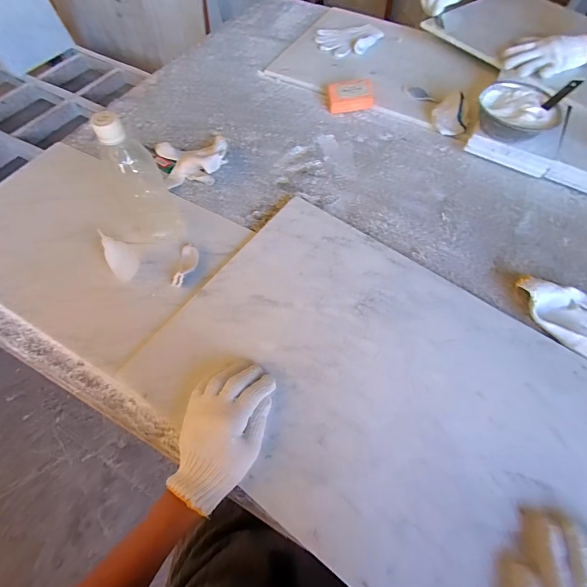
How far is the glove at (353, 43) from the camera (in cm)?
86.4
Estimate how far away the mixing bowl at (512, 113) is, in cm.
62.7
